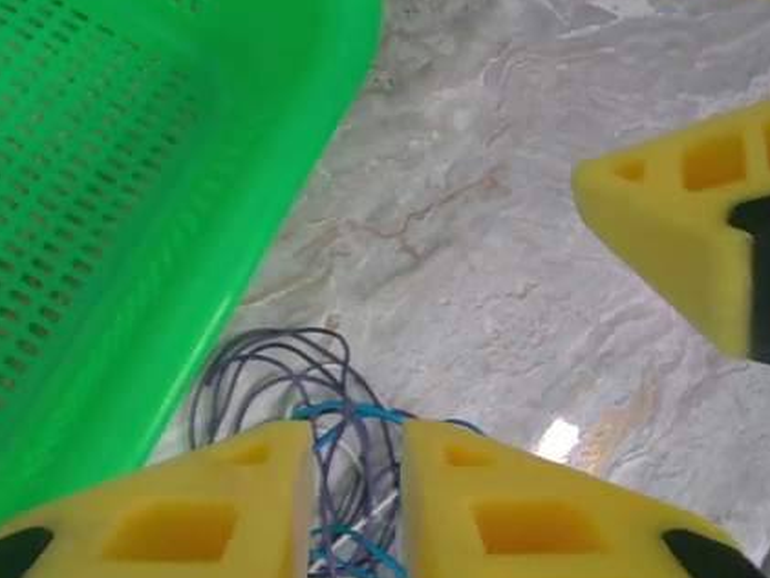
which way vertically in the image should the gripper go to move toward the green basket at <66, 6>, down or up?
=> Up.
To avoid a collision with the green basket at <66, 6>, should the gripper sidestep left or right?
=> Right.
